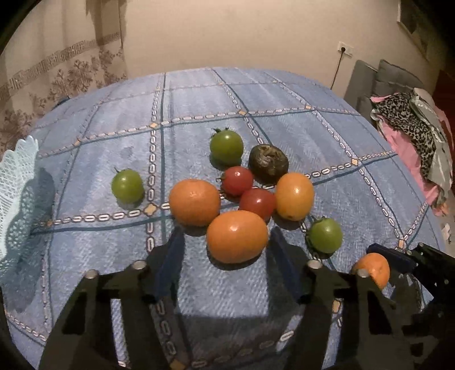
In this shot, the vertical image direction of the blue checked cloth @ <152, 125> with respect to the orange fruit @ <195, 202> is up.
Distance to the camera of the orange fruit @ <195, 202>, compared with the blue checked cloth @ <152, 125>: closer.
The horizontal direction the blue checked cloth @ <152, 125> must move in the image to reach the dark wrinkled fruit @ <267, 162> is right.
For the dark wrinkled fruit @ <267, 162> to get to the orange fruit @ <195, 202>, it must be dragged across the image to the left.
The side of the image the dark wrinkled fruit @ <267, 162> must move toward to reach the smaller green tomato @ <127, 186> is the left.
The vertical direction in the picture that takes the smaller green tomato @ <127, 186> to the blue checked cloth @ <152, 125> is up.
